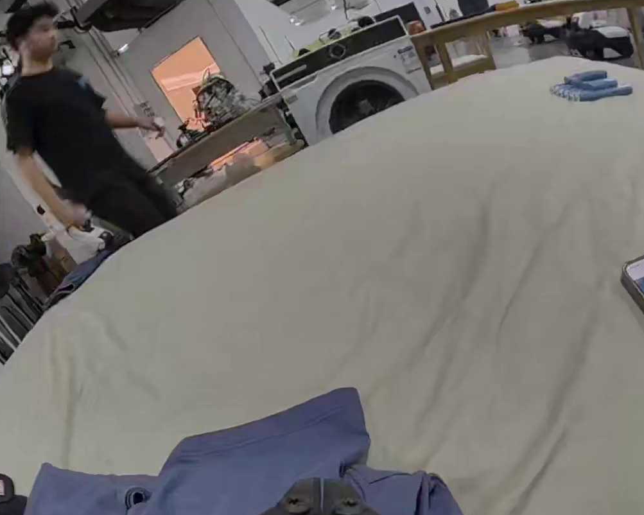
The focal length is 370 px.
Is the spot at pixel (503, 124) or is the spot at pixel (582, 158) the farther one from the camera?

spot at pixel (503, 124)

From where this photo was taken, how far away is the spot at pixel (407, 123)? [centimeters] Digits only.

80.2

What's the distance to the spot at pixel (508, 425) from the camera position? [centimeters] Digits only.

17.5

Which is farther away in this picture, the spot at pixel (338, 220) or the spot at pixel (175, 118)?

spot at pixel (175, 118)

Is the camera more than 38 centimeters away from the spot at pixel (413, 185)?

yes

